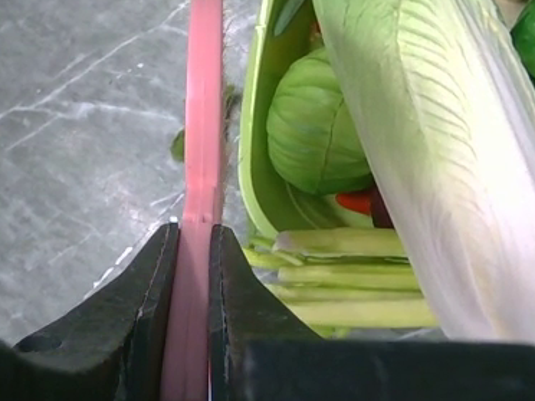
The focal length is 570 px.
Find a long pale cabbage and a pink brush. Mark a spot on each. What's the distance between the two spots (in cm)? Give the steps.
Long pale cabbage: at (440, 95), depth ≈ 24.4 cm
Pink brush: at (207, 76), depth ≈ 15.8 cm
Difference in the image plane ≈ 10.0 cm
Depth difference = 24.4 - 15.8 = 8.6 cm
Straight-line distance = √(difference in the image plane² + depth difference²) = √(10.0² + 8.6²) = 13.2 cm
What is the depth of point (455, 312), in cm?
24.0
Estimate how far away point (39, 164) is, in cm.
48.0
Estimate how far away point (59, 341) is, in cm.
7.2
